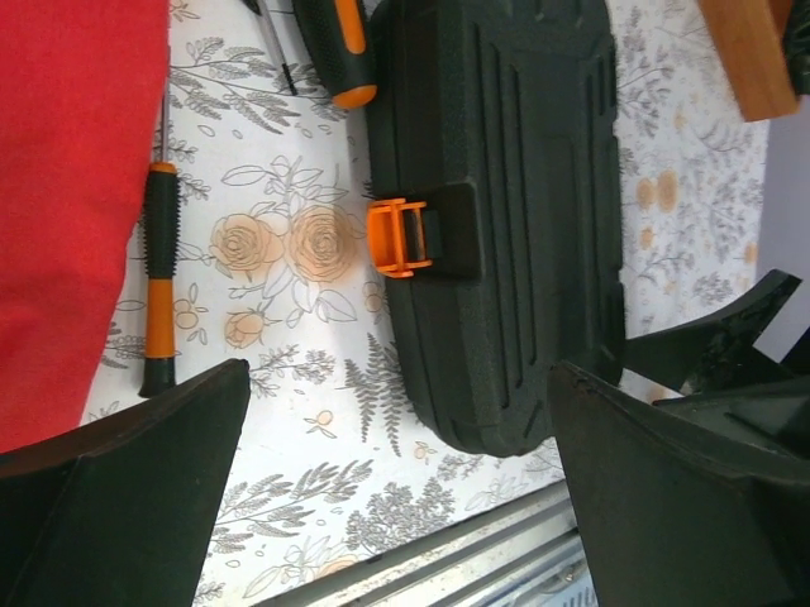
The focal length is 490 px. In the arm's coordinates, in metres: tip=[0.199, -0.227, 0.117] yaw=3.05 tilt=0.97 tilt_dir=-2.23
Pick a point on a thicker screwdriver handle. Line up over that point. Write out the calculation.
Thicker screwdriver handle: at (330, 24)
Where the gripper would land: (260, 329)
Gap right in the image: about 0.027 m
Gap up in the image: about 0.136 m
Image right, in the arm's axes = (cos(yaw), sin(yaw)) = (cos(3.05), sin(3.05)) = (-0.996, 0.091)
Image up, in the arm's axes = (-sin(yaw), cos(yaw)) = (-0.091, -0.996)
Move = gap right * image right + gap up * image up = 0.027 * (-0.996, 0.091) + 0.136 * (-0.091, -0.996) = (-0.039, -0.133) m
Target = tip + move = (0.199, -0.227) + (-0.039, -0.133) = (0.160, -0.360) m
Length of the move = sqrt((-0.039)^2 + (-0.133)^2) = 0.139 m
Lined up already (within 0.02 m)? 0.139 >= 0.02, so no
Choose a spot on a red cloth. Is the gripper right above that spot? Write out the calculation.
Red cloth: at (82, 66)
Where the gripper would land: (260, 329)
Gap right in the image: about -0.068 m
Gap up in the image: about 0.097 m
Image right, in the arm's axes = (cos(yaw), sin(yaw)) = (cos(3.05), sin(3.05)) = (-0.996, 0.091)
Image up, in the arm's axes = (-sin(yaw), cos(yaw)) = (-0.091, -0.996)
Move = gap right * image right + gap up * image up = -0.068 * (-0.996, 0.091) + 0.097 * (-0.091, -0.996) = (0.059, -0.103) m
Target = tip + move = (0.199, -0.227) + (0.059, -0.103) = (0.258, -0.330) m
Length of the move = sqrt(0.059^2 + (-0.103)^2) = 0.119 m
Lined up (within 0.02 m)? 0.119 >= 0.02, so no
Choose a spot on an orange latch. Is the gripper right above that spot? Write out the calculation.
Orange latch: at (398, 247)
Where the gripper would land: (260, 329)
Gap right in the image: about 0.053 m
Gap up in the image: about 0.039 m
Image right, in the arm's axes = (cos(yaw), sin(yaw)) = (cos(3.05), sin(3.05)) = (-0.996, 0.091)
Image up, in the arm's axes = (-sin(yaw), cos(yaw)) = (-0.091, -0.996)
Move = gap right * image right + gap up * image up = 0.053 * (-0.996, 0.091) + 0.039 * (-0.091, -0.996) = (-0.056, -0.034) m
Target = tip + move = (0.199, -0.227) + (-0.056, -0.034) = (0.143, -0.261) m
Length of the move = sqrt((-0.056)^2 + (-0.034)^2) = 0.066 m
Lined up (within 0.02 m)? 0.066 >= 0.02, so no
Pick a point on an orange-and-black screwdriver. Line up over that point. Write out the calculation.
Orange-and-black screwdriver: at (161, 196)
Where the gripper would land: (260, 329)
Gap right in the image: about -0.043 m
Gap up in the image: about 0.058 m
Image right, in the arm's axes = (cos(yaw), sin(yaw)) = (cos(3.05), sin(3.05)) = (-0.996, 0.091)
Image up, in the arm's axes = (-sin(yaw), cos(yaw)) = (-0.091, -0.996)
Move = gap right * image right + gap up * image up = -0.043 * (-0.996, 0.091) + 0.058 * (-0.091, -0.996) = (0.038, -0.062) m
Target = tip + move = (0.199, -0.227) + (0.038, -0.062) = (0.237, -0.289) m
Length of the move = sqrt(0.038^2 + (-0.062)^2) = 0.073 m
Lined up already (within 0.02 m)? 0.073 >= 0.02, so no
